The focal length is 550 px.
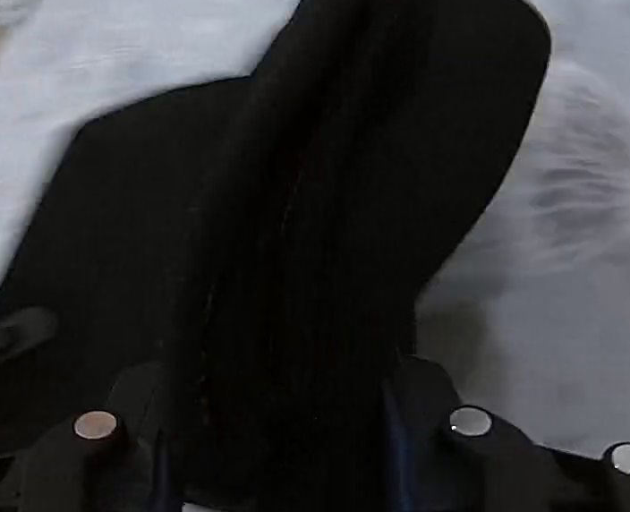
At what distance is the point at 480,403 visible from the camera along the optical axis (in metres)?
0.18

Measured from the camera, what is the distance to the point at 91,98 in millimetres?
476

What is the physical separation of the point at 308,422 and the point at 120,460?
36 mm

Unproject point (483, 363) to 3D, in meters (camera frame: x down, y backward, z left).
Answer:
(0.038, -0.183, -0.058)

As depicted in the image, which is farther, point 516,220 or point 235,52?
point 235,52

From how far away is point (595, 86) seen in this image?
0.609 feet

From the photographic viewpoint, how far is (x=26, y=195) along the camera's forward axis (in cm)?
49.6

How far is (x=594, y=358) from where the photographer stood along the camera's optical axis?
16.0 cm

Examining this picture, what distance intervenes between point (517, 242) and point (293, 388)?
121 millimetres

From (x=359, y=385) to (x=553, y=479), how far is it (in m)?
0.04

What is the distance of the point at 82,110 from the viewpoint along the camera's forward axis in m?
0.48

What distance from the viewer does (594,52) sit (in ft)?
0.62

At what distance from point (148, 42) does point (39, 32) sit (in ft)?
1.40

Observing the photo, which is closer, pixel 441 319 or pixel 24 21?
pixel 441 319

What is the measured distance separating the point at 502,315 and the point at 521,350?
0.048 feet

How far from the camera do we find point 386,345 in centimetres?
10.2

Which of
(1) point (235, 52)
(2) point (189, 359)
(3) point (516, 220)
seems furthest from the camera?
(1) point (235, 52)

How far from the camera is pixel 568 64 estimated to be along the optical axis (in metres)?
0.20

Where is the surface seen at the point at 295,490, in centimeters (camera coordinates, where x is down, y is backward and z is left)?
(4.6, -10.1, 0.3)

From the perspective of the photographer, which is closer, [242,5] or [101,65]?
[242,5]

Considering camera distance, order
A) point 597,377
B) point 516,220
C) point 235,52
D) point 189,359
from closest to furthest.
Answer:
point 189,359
point 597,377
point 516,220
point 235,52

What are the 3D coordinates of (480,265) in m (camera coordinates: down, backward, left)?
(0.004, -0.196, -0.060)

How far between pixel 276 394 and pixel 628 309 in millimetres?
122
